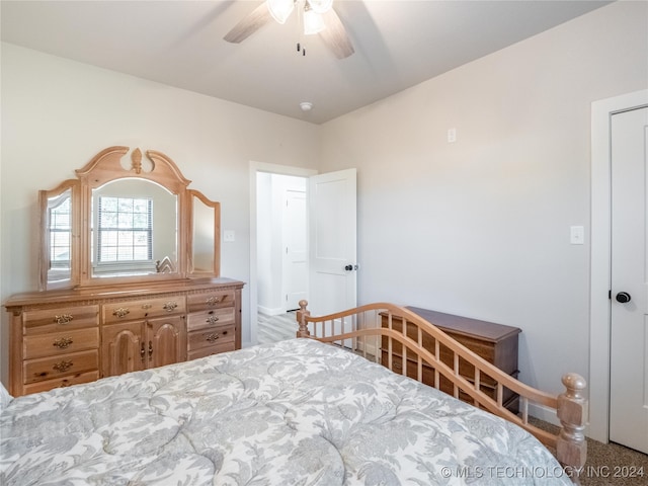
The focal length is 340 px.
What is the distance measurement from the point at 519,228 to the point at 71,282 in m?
3.32

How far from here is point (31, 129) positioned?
2469 mm

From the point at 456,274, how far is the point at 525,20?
1785mm

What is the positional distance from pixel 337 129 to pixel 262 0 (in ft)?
6.54

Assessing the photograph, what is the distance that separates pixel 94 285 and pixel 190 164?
1.31 metres

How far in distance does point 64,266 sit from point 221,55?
196 cm

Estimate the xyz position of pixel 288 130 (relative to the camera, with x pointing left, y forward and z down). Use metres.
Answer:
(0.41, 3.86, -1.28)

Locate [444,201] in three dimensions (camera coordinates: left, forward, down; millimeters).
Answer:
(-1017, 2852, -345)

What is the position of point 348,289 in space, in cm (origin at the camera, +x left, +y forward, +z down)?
(-26, 357, 48)

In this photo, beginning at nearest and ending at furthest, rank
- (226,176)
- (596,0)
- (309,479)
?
(309,479) < (596,0) < (226,176)

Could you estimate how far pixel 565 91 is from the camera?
218 cm

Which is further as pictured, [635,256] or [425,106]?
[425,106]

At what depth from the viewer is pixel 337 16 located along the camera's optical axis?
1850 mm

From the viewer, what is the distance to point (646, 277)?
6.30 ft

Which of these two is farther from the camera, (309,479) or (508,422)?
(508,422)

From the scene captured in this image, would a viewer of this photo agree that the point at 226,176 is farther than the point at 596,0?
Yes

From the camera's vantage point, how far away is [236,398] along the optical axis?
1.32 metres

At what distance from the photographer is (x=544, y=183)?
2.28 m

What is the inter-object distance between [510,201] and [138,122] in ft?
10.1

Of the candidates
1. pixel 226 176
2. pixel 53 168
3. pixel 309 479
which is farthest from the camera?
pixel 226 176

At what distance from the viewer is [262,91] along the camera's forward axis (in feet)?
10.3

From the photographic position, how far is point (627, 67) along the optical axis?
1960mm

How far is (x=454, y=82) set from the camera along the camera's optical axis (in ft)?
9.05
